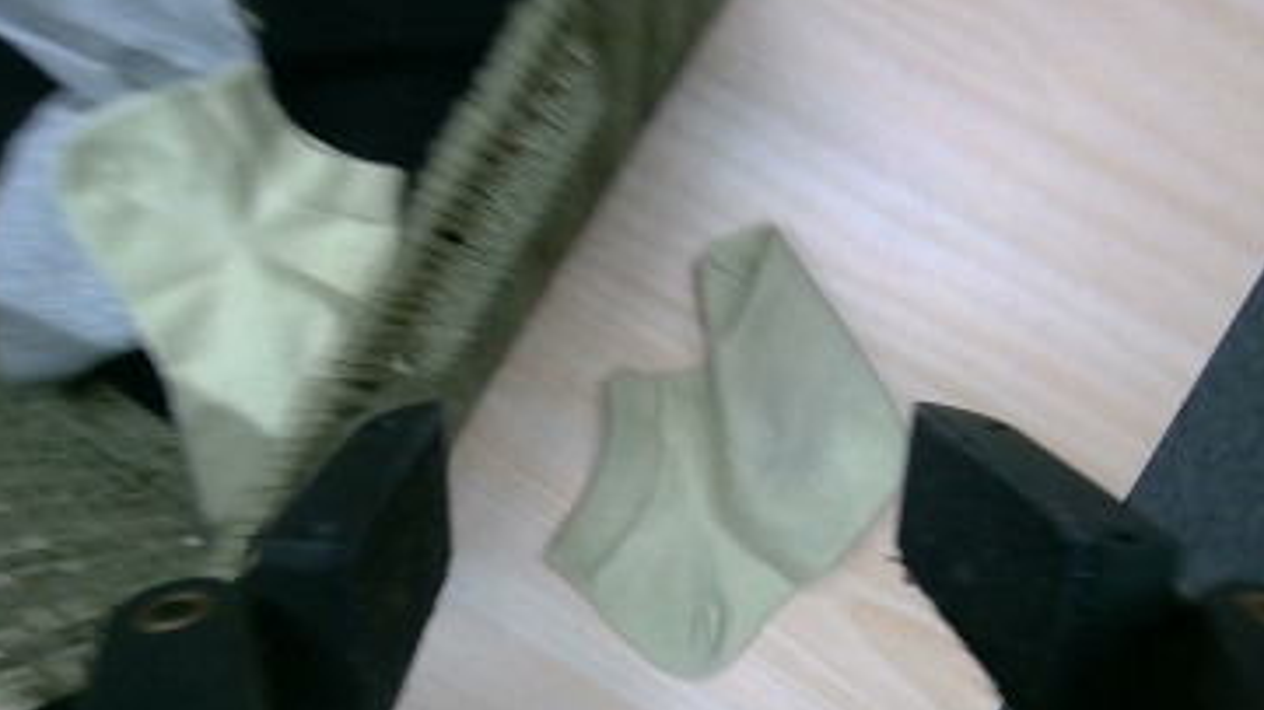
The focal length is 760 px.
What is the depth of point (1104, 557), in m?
0.066
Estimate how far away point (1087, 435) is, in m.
0.239
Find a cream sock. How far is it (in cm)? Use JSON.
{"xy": [751, 470], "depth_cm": 24.4}
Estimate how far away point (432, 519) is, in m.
0.091
